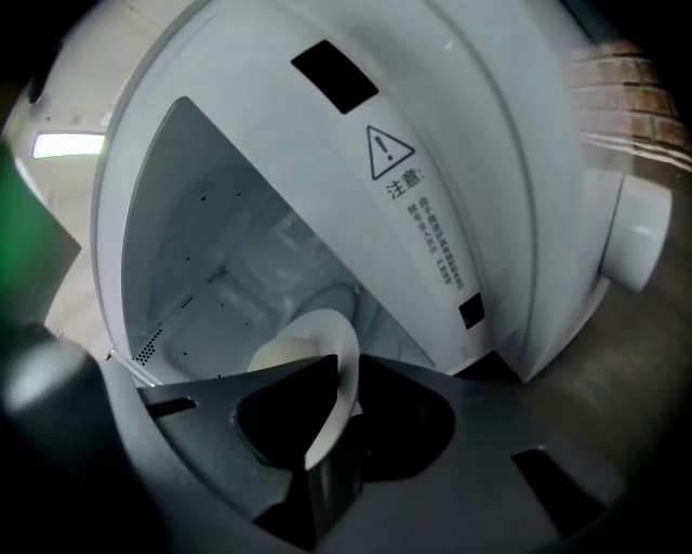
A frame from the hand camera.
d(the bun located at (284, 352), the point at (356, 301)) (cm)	11
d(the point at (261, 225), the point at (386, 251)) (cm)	31
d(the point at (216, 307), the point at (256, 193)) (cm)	23
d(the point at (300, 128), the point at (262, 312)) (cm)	38
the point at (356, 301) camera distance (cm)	21
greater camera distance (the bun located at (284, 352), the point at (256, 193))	point at (256, 193)
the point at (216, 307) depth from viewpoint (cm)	26
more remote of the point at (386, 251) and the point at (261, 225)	point at (261, 225)
